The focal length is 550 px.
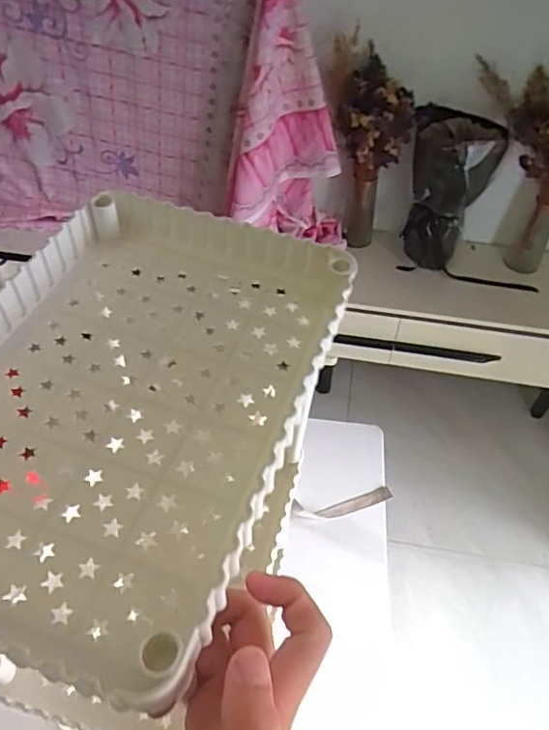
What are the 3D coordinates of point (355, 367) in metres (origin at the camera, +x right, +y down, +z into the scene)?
(0.257, 0.007, 1.747)

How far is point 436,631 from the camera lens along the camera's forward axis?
4.546ft

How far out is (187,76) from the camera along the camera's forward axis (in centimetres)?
130.4

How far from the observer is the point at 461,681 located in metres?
1.321

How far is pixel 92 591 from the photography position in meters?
0.247

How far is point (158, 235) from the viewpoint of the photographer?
0.404 meters

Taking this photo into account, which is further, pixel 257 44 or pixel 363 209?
pixel 363 209

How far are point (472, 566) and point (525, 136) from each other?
114.8 cm

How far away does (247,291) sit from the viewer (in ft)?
1.257

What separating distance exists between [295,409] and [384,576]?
828mm

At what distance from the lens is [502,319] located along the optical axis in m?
1.558

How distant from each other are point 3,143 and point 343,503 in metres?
1.333

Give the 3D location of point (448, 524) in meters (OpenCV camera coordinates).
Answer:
(0.486, 0.446, 1.533)

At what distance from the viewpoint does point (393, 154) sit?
134.3cm

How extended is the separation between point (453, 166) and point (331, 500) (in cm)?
88.9

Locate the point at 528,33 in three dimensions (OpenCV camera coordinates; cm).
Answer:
(64.6, -84.5, 139.0)

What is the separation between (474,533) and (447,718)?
0.456 metres

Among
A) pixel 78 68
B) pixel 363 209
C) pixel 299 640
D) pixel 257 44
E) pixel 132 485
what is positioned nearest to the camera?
pixel 299 640

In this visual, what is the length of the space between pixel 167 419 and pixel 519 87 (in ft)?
4.791

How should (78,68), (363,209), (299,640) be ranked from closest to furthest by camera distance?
(299,640), (78,68), (363,209)

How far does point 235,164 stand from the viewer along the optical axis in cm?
134.0

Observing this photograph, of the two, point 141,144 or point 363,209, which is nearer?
point 141,144

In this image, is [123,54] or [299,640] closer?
[299,640]
